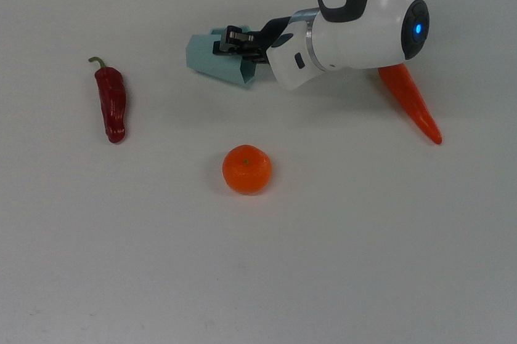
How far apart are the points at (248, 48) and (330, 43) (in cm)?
16.7
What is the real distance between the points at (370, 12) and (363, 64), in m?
0.07
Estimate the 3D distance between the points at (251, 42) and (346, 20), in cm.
17.5
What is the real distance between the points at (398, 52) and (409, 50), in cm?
1.5
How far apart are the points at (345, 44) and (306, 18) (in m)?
0.08
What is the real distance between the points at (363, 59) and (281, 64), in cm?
10.6
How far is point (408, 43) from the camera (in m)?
0.65
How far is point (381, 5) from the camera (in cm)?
64.6
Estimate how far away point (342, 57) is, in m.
0.70
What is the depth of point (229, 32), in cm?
80.1
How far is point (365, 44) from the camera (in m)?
0.67
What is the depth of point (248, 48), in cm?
82.8
